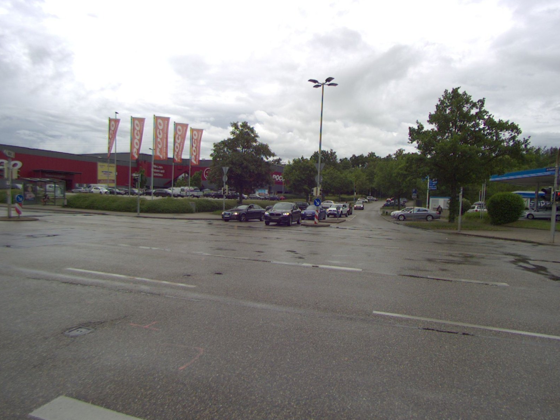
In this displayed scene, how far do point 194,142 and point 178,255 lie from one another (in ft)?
106

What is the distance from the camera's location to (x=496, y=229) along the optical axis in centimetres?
2297

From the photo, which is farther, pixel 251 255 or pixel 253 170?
pixel 253 170

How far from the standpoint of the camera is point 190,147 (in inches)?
1550

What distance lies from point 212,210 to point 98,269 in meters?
29.6

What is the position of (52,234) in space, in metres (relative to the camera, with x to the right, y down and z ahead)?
(-7.57, 0.77, 11.36)

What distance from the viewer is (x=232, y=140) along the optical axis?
117 feet

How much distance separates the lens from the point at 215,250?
31.2 ft

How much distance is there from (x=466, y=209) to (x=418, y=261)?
3276 cm

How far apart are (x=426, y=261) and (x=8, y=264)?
30.9 feet

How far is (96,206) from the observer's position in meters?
33.1

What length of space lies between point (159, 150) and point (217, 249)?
27122 mm

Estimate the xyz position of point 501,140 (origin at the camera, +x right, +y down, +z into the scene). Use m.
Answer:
(17.14, -5.20, 27.04)

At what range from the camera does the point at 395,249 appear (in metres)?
11.3

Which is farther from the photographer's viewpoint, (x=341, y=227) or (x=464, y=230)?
(x=464, y=230)

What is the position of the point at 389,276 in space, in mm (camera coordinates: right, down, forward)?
(2261, 1325, 7165)

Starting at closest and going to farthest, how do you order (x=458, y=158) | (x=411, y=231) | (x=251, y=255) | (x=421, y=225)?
1. (x=251, y=255)
2. (x=411, y=231)
3. (x=458, y=158)
4. (x=421, y=225)

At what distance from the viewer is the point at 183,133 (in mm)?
36273

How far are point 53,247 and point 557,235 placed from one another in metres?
24.5

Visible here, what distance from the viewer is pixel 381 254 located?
10116 millimetres

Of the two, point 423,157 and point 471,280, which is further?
point 423,157

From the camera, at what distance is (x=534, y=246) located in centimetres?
1452

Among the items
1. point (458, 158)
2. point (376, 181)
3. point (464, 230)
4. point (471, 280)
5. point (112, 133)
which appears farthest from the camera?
point (376, 181)
